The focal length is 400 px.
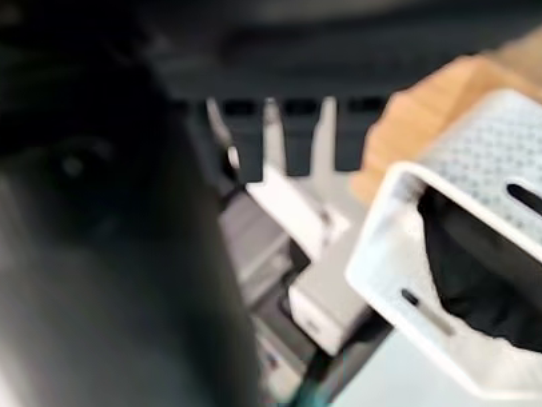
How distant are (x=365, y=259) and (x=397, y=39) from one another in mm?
546

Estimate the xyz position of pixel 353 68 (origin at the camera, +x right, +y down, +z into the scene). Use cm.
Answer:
(1.5, -2.4, 6.9)

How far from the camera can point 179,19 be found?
0.178ft

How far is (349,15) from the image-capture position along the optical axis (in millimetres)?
55

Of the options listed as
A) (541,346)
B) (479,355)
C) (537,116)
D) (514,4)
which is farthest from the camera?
(479,355)

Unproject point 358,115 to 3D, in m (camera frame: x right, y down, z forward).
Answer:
(0.031, -0.031, 0.138)

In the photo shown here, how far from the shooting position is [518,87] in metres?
0.372

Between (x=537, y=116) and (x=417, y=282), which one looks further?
(x=417, y=282)

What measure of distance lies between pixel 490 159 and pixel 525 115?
63 millimetres

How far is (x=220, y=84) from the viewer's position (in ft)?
0.251

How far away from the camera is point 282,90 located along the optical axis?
7.8 centimetres

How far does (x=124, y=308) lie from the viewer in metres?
0.069

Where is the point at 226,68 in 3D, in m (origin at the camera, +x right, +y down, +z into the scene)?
(-0.008, -0.023, 0.069)

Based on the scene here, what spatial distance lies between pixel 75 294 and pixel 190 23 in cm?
4.4

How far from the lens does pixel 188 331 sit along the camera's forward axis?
0.076 m

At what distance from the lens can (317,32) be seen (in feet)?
0.191

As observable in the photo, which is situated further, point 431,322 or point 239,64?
point 431,322

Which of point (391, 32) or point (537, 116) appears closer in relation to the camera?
point (391, 32)

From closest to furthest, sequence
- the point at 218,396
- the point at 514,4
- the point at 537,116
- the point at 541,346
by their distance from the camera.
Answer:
the point at 514,4
the point at 218,396
the point at 537,116
the point at 541,346

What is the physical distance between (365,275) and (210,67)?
0.591 m

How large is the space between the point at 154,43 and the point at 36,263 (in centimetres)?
3.6

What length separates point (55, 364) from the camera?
0.068 metres

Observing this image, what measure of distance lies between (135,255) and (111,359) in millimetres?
18
